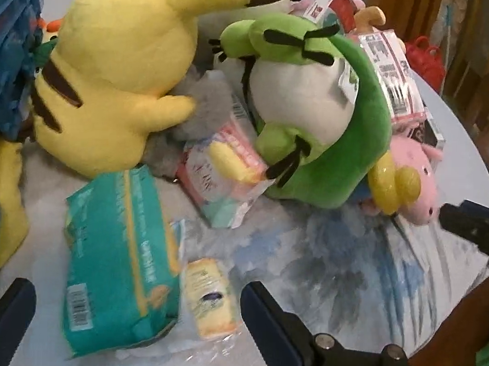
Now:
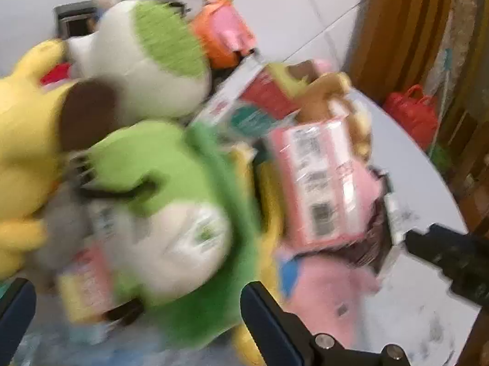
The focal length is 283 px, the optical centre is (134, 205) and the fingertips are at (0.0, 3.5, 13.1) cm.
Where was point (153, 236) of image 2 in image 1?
[319, 77]
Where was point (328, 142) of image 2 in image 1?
[389, 45]
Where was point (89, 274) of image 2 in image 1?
[236, 142]
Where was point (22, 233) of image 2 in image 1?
[165, 105]
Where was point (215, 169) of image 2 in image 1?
[342, 41]
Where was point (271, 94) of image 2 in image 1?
[346, 9]
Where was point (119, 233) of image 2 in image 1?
[283, 83]
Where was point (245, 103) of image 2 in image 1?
[332, 11]
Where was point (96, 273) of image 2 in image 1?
[240, 142]
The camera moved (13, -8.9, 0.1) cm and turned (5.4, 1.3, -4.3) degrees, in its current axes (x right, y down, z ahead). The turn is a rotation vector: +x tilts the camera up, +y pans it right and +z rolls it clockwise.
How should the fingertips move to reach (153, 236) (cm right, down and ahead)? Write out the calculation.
Match in image 1: (319, 77)
Lens distortion: too large to triangulate
Depth ≈ 17.3 cm
Right of the camera = (x − centre x) × depth / focal length = (153 − 134) × 17.3 / 283 = 1.2 cm
Down from the camera = (y − centre y) × depth / focal length = (236 − 205) × 17.3 / 283 = 1.9 cm
Offset = (right, down, depth) − fingertips = (1.2, 1.9, 17.3) − (0.0, 3.5, 13.1) = (1.2, -1.6, 4.2) cm
If I closed now, would that point be between the fingertips? no
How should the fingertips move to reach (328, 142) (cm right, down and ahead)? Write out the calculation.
Match in image 1: (389, 45)
Lens distortion: too large to triangulate
Depth ≈ 20.3 cm
Right of the camera ≈ 17.1 cm
Down from the camera ≈ -5.6 cm
Offset = (right, down, depth) − fingertips = (17.1, -5.6, 20.3) − (0.0, 3.5, 13.1) = (17.1, -9.1, 7.2) cm
If I closed now, would that point be between the fingertips? no
